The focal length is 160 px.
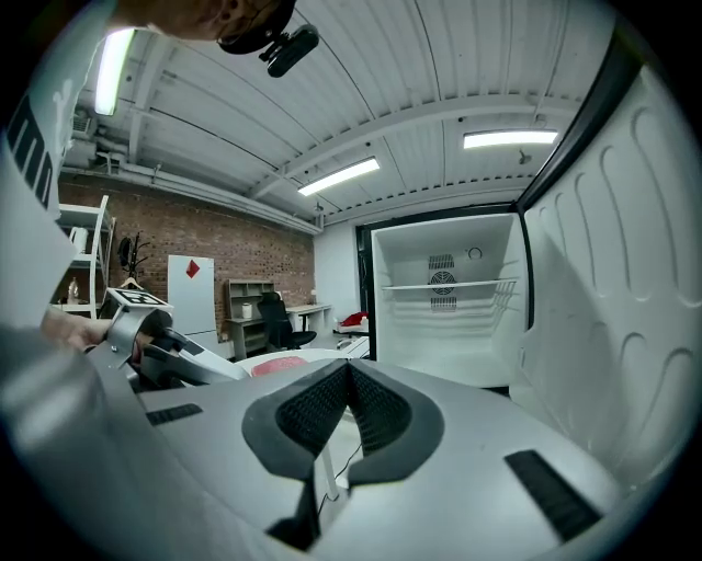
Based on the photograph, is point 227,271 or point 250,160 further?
point 227,271

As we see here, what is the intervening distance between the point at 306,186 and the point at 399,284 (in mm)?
2176

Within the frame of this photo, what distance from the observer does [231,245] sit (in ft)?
7.985

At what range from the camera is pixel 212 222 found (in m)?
2.127

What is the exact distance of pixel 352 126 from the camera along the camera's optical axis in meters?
1.503

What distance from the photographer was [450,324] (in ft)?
1.695

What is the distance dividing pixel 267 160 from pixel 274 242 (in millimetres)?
1676

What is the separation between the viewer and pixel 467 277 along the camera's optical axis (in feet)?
1.628

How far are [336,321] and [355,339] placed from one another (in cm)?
53.2

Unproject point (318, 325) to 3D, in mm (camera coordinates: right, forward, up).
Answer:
(-680, 3592, -1100)

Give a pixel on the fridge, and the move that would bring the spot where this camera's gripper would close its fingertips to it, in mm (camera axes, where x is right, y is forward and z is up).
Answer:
(444, 328), offset (348, 418, -128)

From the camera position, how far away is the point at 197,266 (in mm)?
1486

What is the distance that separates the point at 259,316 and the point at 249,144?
2.522 m

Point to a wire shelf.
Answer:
(471, 284)

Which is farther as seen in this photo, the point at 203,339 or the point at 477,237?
the point at 203,339

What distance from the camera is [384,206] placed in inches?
131.40

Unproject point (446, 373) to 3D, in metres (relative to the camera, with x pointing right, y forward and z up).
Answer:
(0.272, 0.380, -0.267)

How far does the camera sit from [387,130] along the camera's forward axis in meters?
1.394

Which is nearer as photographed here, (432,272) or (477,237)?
(477,237)
